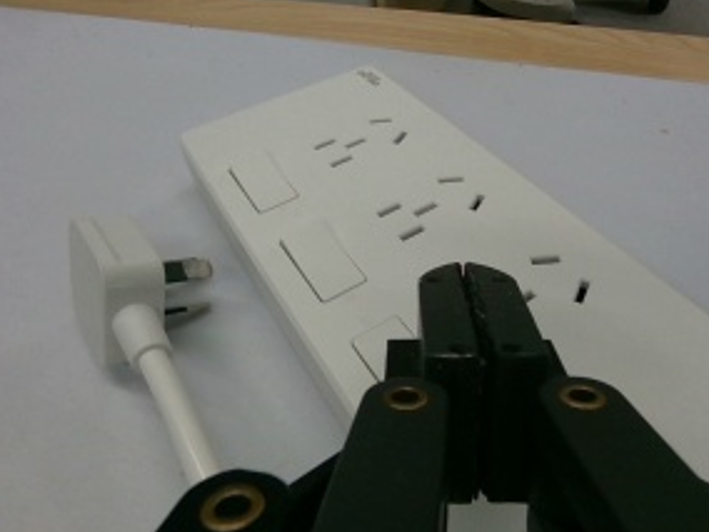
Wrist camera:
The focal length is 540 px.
Give an estimate of the distance between pixel [320, 168] and pixel [385, 196].
(A) 1cm (B) 3cm
B

How far into the scene is pixel [101, 21], counting from the camera?
(A) 20cm (B) 66cm (C) 36cm
C

I'd like the distance from the camera to pixel [445, 151].
(A) 18cm (B) 7cm (C) 11cm (D) 4cm
A

